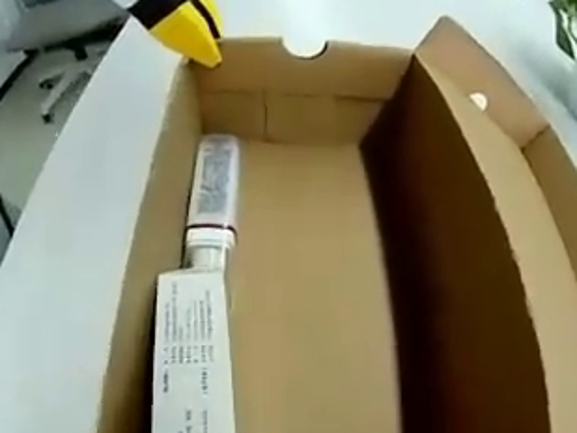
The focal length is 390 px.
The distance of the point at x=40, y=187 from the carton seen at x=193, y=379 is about 23.2 cm.
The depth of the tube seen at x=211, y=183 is 23.2 cm.
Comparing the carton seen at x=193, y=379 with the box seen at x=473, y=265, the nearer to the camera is the carton.
